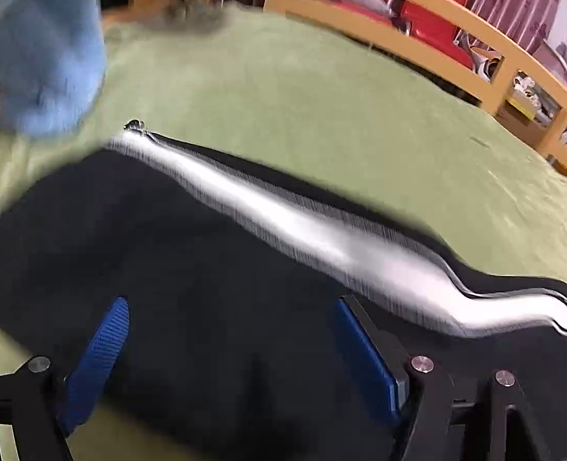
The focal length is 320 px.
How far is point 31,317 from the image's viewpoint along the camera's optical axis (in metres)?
0.155

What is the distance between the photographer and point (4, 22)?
170 mm

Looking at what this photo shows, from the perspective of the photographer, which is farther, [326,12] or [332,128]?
[326,12]

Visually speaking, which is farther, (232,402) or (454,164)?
(454,164)

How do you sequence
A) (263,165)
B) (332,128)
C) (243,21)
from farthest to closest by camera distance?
(243,21)
(332,128)
(263,165)

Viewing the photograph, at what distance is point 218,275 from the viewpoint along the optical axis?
0.725 ft

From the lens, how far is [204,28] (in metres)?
0.568

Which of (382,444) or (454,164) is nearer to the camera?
(382,444)

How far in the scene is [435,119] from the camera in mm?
577

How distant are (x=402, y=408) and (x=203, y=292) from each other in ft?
0.538

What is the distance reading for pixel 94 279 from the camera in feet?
0.620

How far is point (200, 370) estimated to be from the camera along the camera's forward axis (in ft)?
0.586

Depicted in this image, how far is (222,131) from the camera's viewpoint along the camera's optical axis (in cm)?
35.3

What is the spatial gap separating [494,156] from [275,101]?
511 millimetres

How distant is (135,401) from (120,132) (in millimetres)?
274

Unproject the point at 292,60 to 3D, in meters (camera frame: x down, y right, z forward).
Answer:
(-0.326, 0.027, 0.556)

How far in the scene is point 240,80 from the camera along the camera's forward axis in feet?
1.470

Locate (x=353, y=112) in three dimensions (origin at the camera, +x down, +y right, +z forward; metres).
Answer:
(-0.188, 0.119, 0.483)

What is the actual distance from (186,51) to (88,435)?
0.564m

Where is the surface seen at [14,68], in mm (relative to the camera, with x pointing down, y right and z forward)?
(-173, -278, 213)

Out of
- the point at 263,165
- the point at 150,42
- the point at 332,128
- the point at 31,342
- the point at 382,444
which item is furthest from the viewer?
the point at 150,42

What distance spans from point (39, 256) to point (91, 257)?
1.63 inches

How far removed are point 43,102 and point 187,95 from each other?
19.1 cm
